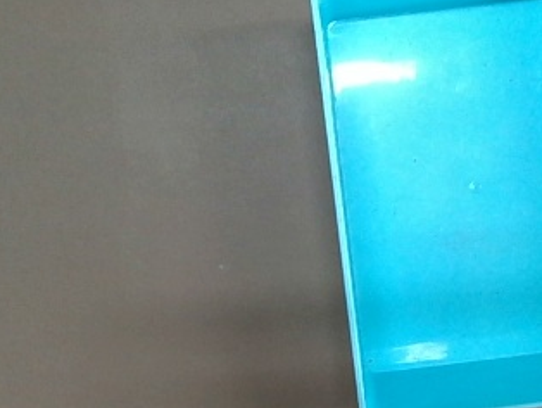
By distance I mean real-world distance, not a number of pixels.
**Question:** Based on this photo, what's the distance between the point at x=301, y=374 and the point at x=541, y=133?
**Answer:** Roughly 0.285 m in a straight line.

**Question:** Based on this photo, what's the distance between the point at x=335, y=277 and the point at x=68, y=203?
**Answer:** About 0.233 m, straight-line.

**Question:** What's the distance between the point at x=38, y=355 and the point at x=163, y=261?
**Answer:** Looks like 0.138 m.

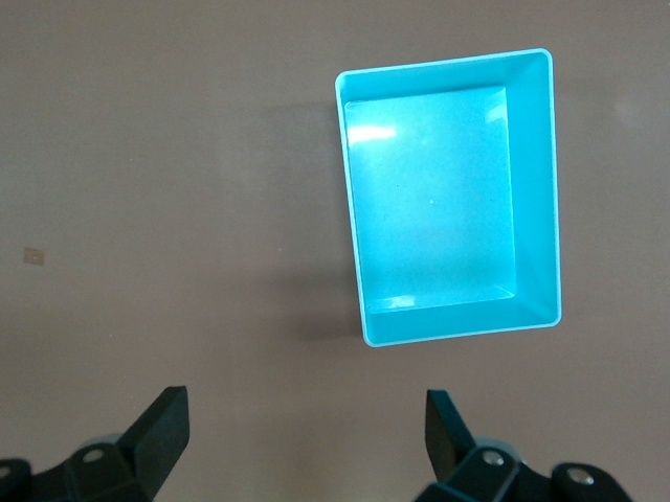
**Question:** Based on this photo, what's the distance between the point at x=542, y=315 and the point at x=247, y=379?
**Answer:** Roughly 0.412 m in a straight line.

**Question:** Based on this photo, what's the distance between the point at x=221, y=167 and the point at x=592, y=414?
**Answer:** About 0.652 m, straight-line.

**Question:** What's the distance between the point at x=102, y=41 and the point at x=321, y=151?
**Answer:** Looks like 0.323 m.

